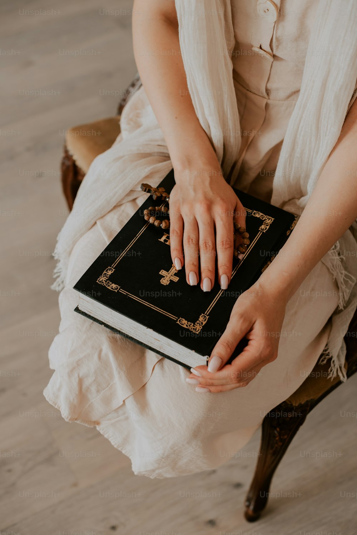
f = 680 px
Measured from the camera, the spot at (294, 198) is one hundred nine centimetres away.
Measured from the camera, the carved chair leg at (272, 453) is one hundred fourteen centimetres away.
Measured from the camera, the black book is ninety-four centimetres away.
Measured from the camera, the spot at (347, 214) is ninety-seven centimetres away.
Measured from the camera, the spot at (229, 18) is ninety-nine centimetres away.
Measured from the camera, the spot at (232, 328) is ninety-one centimetres away.
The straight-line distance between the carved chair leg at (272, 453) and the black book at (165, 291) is thirty-nine centimetres.
